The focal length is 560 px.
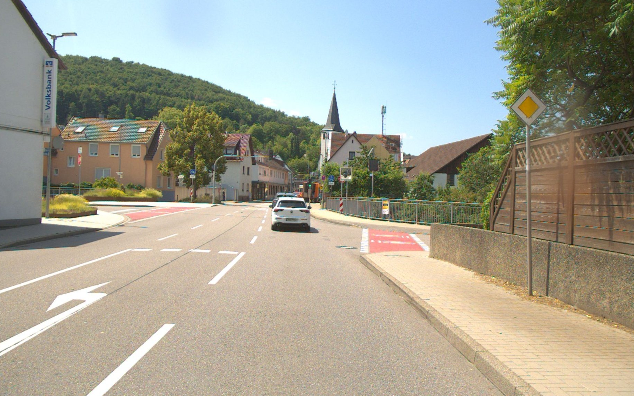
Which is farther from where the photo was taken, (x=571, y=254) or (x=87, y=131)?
(x=87, y=131)

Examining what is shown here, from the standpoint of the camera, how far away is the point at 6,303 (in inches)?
296

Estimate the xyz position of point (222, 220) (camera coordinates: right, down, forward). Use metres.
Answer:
(-5.31, 1.19, 31.24)

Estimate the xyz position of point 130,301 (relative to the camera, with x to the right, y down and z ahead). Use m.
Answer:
(-2.53, 1.34, 7.62)

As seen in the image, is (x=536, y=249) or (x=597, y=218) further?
(x=536, y=249)

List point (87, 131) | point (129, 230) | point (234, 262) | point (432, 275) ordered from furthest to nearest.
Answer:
point (87, 131)
point (129, 230)
point (234, 262)
point (432, 275)

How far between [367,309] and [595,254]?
306 cm

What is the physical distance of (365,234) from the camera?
2509 centimetres

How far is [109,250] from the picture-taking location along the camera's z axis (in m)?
14.5

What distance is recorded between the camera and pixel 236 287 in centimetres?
928

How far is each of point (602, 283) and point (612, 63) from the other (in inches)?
137

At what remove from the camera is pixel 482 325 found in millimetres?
6302

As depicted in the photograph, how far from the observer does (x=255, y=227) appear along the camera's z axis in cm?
2620

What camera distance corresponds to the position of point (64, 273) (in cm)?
1027

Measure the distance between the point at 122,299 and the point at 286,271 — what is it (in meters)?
4.12

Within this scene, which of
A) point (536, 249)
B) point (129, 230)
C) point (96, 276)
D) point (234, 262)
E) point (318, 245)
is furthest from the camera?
point (129, 230)

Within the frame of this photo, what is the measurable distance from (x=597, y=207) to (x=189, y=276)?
6847 mm

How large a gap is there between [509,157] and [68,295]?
7.86m

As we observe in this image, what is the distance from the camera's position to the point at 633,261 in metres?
6.29

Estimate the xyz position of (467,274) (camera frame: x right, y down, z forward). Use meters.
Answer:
(2.95, 1.42, 10.84)

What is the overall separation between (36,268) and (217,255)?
4186 mm

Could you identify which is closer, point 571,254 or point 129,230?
point 571,254

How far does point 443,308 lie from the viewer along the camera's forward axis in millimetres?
7371
